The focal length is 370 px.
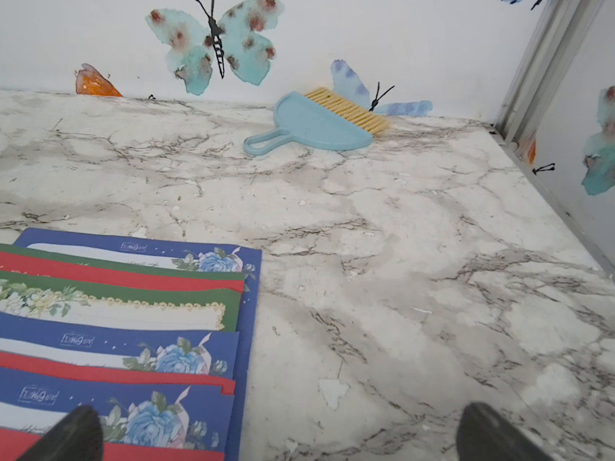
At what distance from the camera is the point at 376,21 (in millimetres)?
412

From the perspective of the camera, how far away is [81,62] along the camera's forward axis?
39.3 centimetres

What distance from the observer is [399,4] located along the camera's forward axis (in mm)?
403

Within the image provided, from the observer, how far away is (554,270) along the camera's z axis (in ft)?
0.96

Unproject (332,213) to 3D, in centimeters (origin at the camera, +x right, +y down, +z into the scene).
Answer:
(1.9, -1.3, 30.8)

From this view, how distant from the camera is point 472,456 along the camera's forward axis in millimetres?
97

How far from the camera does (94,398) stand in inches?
6.96

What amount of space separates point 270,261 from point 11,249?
0.573 ft

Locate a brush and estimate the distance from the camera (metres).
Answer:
[312, 126], 0.392 metres

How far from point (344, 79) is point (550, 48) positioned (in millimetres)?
230

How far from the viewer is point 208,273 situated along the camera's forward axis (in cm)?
24.0

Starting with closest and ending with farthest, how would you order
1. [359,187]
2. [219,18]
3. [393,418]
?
1. [393,418]
2. [359,187]
3. [219,18]

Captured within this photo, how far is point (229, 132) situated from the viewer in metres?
0.38

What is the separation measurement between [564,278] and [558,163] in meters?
0.23

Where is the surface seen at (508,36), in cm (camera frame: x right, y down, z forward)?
(22.2, -20.4, 43.6)

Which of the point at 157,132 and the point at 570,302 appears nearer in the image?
the point at 570,302

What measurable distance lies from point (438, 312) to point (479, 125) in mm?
292

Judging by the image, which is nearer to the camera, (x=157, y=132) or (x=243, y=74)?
(x=157, y=132)
